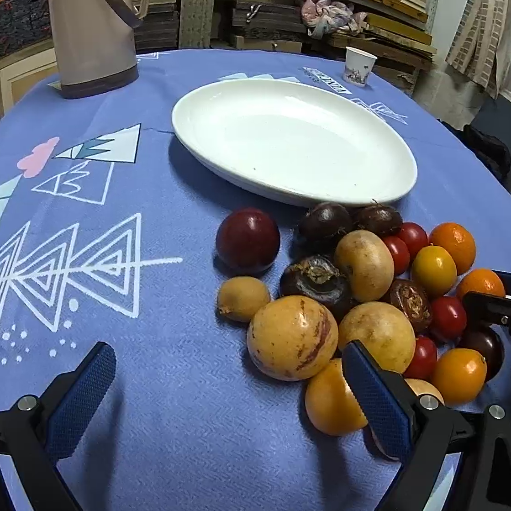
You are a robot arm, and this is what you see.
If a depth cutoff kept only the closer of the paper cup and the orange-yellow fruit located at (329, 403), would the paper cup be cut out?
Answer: Yes
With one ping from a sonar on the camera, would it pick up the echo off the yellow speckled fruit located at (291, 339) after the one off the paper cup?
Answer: No
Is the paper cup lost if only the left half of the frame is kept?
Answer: Yes
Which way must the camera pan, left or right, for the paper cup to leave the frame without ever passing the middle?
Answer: Left
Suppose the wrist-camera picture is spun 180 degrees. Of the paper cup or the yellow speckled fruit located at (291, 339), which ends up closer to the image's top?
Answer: The yellow speckled fruit
